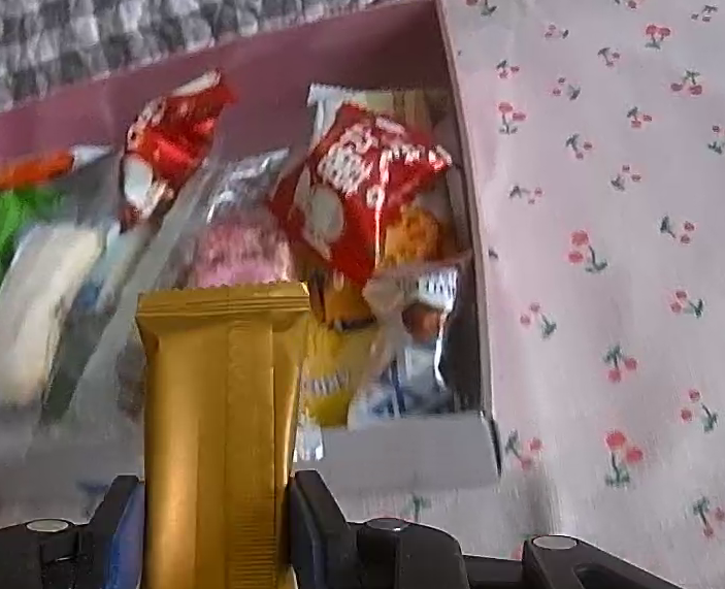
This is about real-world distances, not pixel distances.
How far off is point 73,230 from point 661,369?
0.225 metres

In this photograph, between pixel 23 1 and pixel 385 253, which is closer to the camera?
pixel 385 253

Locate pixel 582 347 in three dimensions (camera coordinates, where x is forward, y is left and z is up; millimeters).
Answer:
(251, -74, -17)

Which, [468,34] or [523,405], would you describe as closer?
[523,405]

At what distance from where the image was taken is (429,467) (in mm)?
223

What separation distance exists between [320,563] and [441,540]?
0.71 inches

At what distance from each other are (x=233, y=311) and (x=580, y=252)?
160mm

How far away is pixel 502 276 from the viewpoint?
0.275m

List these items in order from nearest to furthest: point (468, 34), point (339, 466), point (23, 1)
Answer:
point (339, 466)
point (468, 34)
point (23, 1)

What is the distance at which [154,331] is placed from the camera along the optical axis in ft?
0.494

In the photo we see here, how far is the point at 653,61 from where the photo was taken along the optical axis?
1.031ft

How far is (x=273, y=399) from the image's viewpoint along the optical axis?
0.146 m

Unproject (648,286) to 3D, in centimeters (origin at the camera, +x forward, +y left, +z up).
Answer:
(25.7, -10.1, 0.3)

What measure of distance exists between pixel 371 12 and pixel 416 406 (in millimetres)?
181

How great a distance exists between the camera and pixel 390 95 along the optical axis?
0.306 m

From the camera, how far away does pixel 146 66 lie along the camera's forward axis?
335mm

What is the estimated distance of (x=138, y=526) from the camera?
121 millimetres
